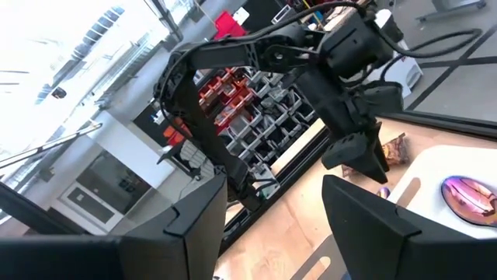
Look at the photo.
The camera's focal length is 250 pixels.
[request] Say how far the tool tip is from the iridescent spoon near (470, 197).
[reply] about 31.4 centimetres
